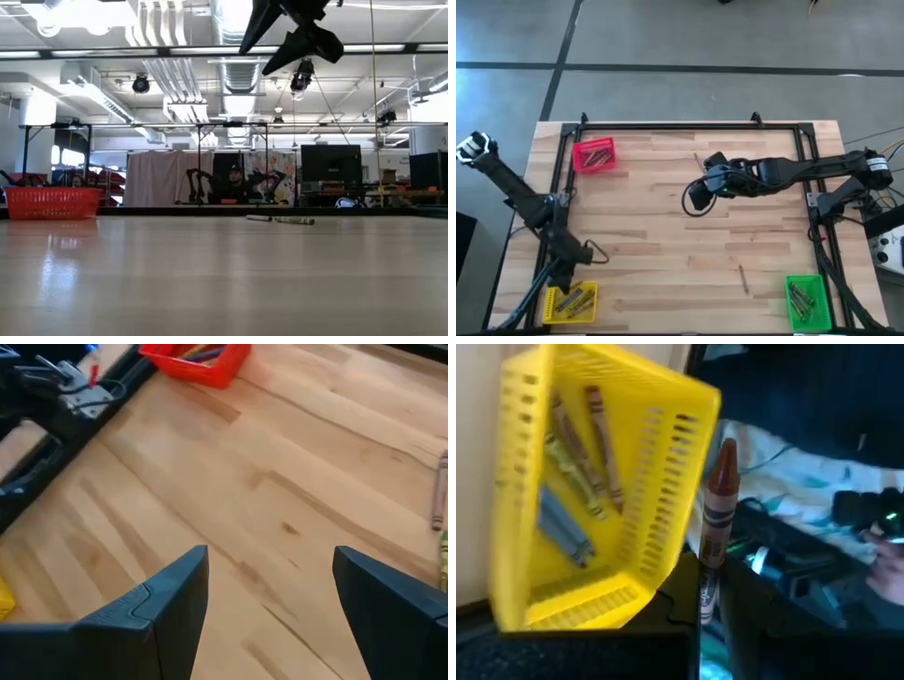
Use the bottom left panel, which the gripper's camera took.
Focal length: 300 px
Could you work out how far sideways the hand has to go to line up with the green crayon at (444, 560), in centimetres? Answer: right by 17.6
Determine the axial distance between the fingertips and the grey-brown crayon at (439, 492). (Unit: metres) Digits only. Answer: 0.205
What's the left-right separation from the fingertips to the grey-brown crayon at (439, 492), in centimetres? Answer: right by 18.7
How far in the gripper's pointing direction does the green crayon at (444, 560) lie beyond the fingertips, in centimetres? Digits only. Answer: 15.8
